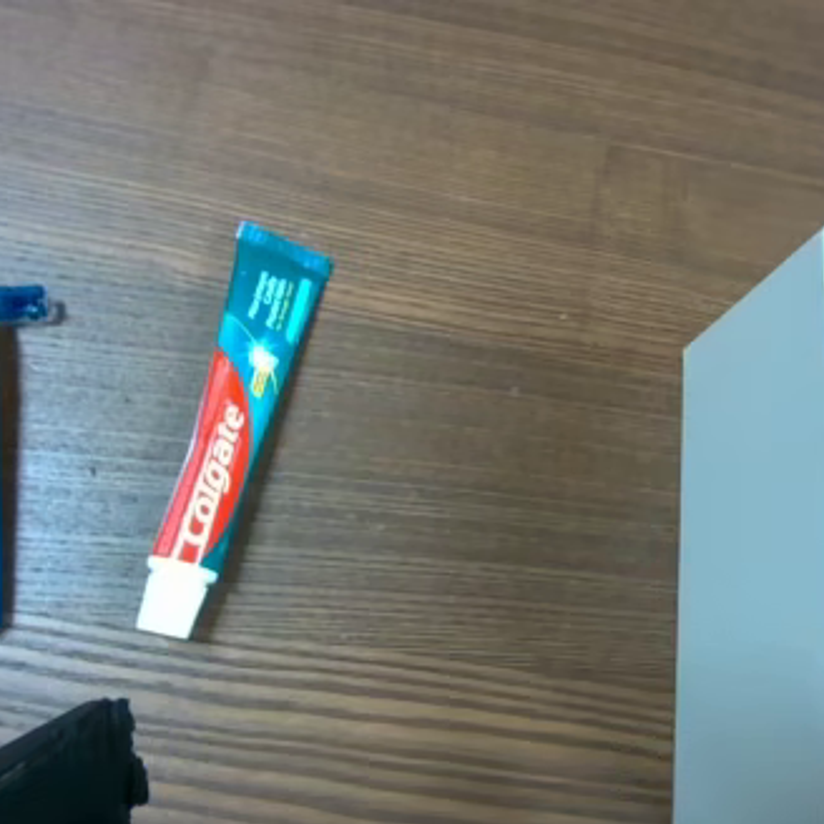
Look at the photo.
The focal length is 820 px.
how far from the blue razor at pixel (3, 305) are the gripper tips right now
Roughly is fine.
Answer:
10 inches
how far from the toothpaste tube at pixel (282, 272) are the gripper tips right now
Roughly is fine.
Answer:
9 inches
